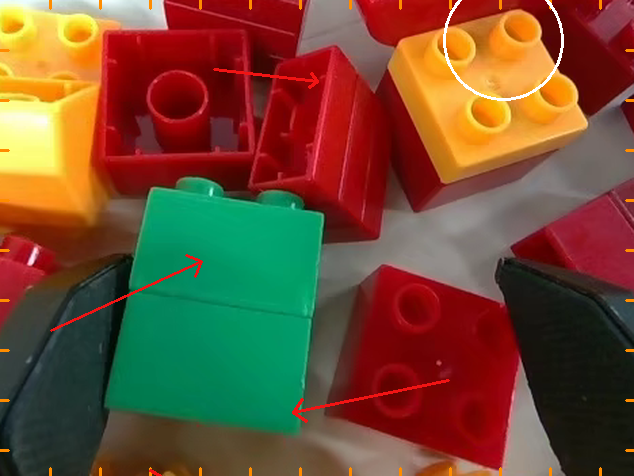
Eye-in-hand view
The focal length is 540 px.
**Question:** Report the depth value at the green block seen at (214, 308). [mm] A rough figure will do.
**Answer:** 86

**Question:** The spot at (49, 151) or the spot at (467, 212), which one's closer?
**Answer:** spot at (49, 151)

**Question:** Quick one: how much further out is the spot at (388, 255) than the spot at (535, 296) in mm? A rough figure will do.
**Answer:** 33

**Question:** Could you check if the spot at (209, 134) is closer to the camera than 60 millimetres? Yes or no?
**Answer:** No.

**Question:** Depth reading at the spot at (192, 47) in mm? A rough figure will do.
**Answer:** 111

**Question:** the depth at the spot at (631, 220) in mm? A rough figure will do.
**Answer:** 114

